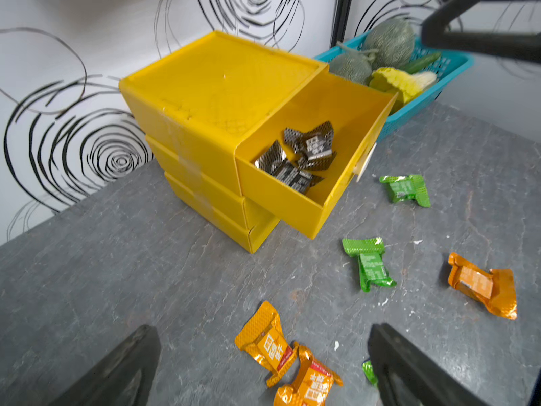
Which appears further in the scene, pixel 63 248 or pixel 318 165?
pixel 63 248

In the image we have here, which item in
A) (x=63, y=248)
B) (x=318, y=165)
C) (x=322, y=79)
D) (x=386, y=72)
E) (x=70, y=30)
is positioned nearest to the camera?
(x=318, y=165)

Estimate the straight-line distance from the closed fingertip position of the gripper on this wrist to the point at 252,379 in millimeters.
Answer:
263

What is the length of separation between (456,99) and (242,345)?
31.01 inches

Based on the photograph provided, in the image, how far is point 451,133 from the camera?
21.97 inches

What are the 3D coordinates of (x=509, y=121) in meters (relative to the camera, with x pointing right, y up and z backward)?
(0.599, 0.190, -0.591)

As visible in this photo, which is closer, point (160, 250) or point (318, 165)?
point (318, 165)

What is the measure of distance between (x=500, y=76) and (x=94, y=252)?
955mm

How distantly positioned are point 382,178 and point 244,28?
1.532 ft

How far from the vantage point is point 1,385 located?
0.29 metres

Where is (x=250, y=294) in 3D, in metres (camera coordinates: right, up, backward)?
(-0.033, -0.136, -0.356)

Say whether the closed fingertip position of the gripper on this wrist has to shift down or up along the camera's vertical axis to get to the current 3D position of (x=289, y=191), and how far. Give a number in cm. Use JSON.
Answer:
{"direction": "up", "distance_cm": 6.1}

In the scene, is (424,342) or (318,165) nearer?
(318,165)

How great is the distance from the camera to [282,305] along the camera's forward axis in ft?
1.14

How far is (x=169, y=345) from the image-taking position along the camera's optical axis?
31.7 cm

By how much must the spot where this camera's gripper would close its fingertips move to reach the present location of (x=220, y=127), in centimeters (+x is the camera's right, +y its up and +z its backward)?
(-4.8, 12.4, -13.7)

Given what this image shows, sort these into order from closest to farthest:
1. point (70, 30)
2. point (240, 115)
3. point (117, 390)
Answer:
point (117, 390)
point (240, 115)
point (70, 30)

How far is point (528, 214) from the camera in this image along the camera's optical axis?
0.43 metres

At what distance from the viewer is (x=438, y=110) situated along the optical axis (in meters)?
0.61

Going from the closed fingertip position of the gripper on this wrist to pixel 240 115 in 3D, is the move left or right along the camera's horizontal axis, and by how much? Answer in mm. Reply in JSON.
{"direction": "left", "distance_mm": 29}

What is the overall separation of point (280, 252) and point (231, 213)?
0.13m

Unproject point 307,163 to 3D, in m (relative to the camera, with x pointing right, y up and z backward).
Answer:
(0.042, 0.042, -0.265)

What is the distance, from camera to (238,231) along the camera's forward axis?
34.7 centimetres

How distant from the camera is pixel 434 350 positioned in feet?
1.03

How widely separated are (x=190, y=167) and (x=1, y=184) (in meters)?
0.39

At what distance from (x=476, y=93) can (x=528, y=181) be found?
265mm

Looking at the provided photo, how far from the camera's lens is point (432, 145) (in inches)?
21.11
